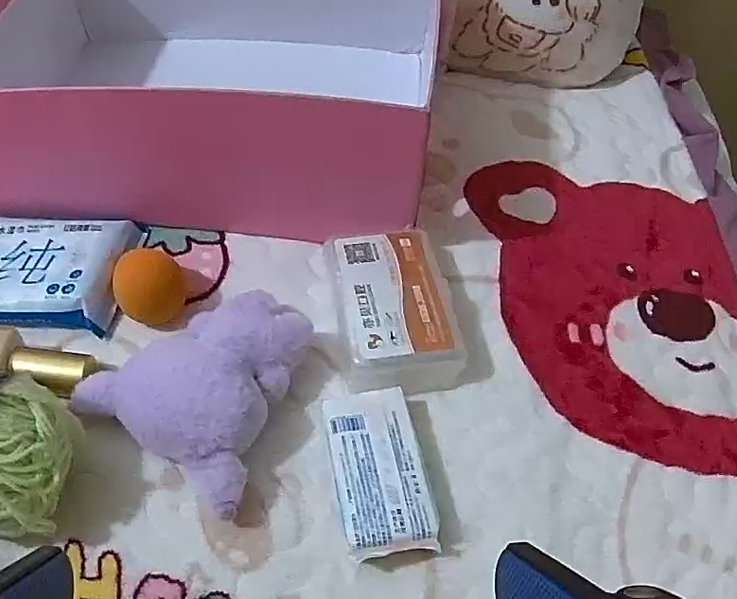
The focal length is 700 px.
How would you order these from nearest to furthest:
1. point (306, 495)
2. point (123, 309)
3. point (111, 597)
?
point (111, 597) → point (306, 495) → point (123, 309)

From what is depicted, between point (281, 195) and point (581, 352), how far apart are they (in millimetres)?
185

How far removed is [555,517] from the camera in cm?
31.9

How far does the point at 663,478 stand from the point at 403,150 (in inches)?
8.30

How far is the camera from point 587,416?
0.353m

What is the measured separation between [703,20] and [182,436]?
64.7 cm

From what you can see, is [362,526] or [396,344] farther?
[396,344]

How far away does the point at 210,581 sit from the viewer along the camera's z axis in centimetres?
28.6

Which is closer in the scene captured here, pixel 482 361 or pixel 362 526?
pixel 362 526

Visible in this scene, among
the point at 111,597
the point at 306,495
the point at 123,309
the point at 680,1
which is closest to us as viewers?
the point at 111,597

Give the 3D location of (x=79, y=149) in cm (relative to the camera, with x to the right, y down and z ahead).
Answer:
(-15.7, -8.7, 36.5)

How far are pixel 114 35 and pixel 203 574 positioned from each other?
1.435 ft

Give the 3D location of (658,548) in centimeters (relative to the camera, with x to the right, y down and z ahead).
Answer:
(14.5, 11.6, 31.0)

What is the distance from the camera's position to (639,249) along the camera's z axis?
422mm

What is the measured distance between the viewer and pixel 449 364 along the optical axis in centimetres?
34.7

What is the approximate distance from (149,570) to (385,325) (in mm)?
162

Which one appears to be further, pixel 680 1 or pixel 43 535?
pixel 680 1

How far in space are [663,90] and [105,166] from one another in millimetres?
423

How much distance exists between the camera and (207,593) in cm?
28.2

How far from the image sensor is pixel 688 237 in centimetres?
43.1

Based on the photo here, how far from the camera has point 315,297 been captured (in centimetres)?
39.4

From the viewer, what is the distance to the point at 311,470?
32.6cm

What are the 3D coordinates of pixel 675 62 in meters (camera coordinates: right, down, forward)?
(0.267, -0.209, 0.548)
